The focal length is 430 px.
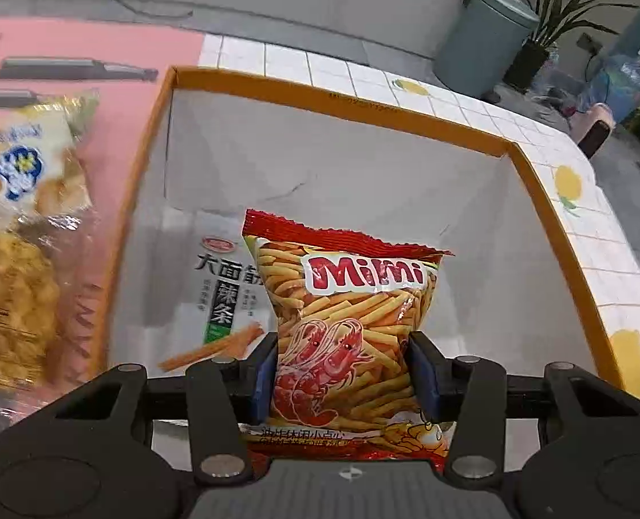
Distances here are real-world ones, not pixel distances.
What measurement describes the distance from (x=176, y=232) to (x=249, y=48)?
10.21 inches

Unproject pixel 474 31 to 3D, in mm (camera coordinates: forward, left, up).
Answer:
(1219, -506, 763)

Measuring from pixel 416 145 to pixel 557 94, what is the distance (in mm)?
1972

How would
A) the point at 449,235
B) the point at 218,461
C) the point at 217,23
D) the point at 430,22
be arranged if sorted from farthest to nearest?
the point at 430,22, the point at 217,23, the point at 449,235, the point at 218,461

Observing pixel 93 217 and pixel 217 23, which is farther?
pixel 217 23

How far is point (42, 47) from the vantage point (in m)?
0.324

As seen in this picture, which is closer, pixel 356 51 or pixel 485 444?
pixel 485 444

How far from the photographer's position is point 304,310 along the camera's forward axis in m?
0.130

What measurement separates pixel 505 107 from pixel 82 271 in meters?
1.617

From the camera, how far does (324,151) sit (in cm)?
23.6

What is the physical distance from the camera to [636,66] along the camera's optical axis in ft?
5.036

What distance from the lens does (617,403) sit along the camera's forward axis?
6.8 centimetres

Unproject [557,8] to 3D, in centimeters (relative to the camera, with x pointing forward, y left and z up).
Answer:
(132.9, -95.4, 102.3)

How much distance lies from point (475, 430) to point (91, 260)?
0.773 feet

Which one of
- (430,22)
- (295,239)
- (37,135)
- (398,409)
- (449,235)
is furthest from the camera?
(430,22)

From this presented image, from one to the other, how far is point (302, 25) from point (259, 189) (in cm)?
132.7

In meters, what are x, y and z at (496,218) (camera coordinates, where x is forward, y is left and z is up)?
(0.259, -0.113, 0.026)

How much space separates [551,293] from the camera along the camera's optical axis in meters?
0.209

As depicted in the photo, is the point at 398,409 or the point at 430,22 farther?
the point at 430,22

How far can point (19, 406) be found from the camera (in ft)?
0.575

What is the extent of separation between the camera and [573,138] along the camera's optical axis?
55.94 inches

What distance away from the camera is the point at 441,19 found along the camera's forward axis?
4.328ft

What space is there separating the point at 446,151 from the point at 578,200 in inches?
12.59
